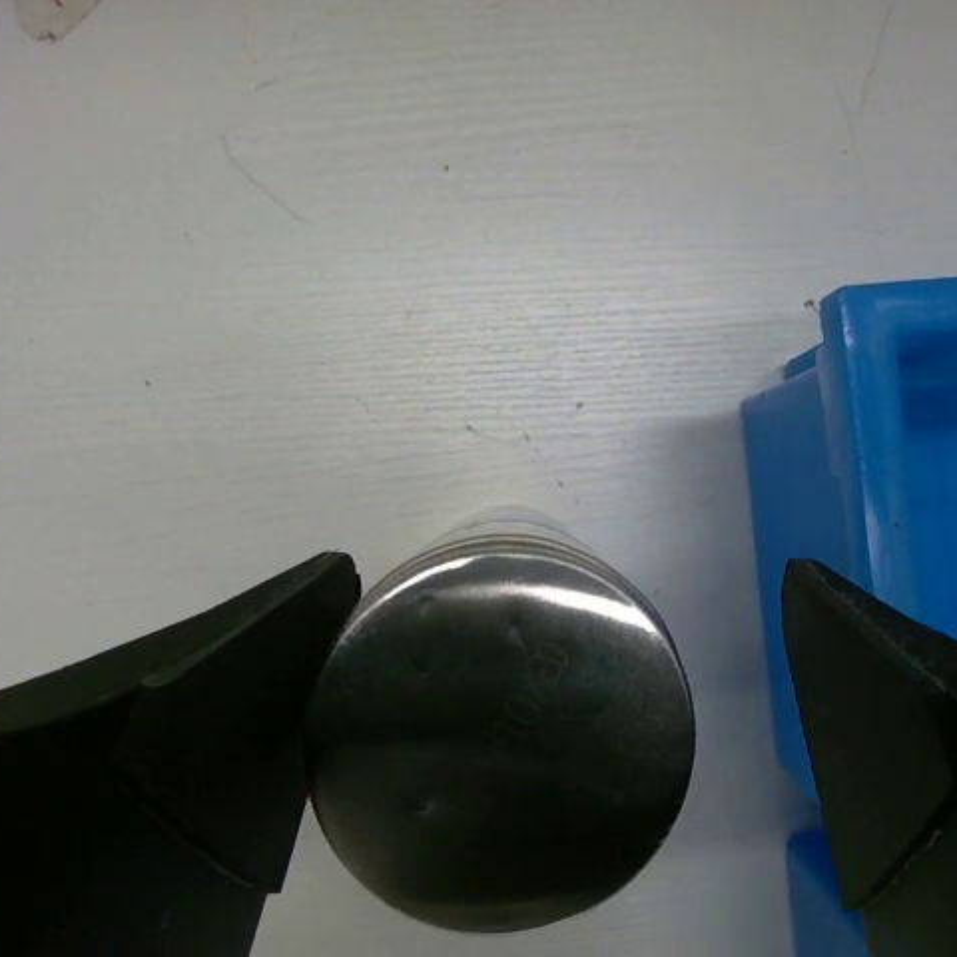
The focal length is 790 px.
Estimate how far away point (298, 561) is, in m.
0.256
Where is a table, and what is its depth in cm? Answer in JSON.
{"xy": [569, 240], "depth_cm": 26.7}
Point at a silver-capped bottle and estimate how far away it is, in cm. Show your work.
Position in the image: (499, 768)
Edge pixels: (377, 894), (624, 579)
Span in pixels = sqrt((624 - 377)**2 + (894 - 579)**2) = 400 px
Actual span ~ 5.8 cm
Distance = focal length * actual span / span in pixels = 790 * 5.8 / 400 = 11.5 cm
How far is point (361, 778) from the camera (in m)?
0.111
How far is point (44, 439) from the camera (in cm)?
24.7
